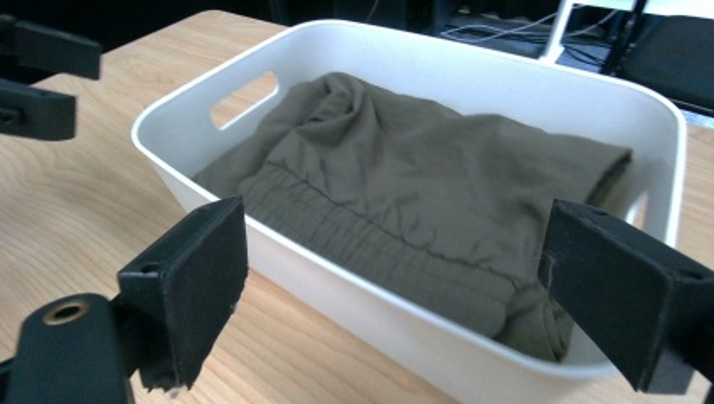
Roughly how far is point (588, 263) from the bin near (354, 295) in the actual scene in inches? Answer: 3.7
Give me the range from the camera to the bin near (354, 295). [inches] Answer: 6.0
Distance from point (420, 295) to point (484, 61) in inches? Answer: 6.9
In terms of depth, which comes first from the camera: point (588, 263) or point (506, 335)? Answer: point (588, 263)
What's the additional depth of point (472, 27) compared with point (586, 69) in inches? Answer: 12.2
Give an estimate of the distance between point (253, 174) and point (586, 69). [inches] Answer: 68.8
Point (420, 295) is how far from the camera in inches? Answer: 7.8
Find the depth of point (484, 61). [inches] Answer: 10.3
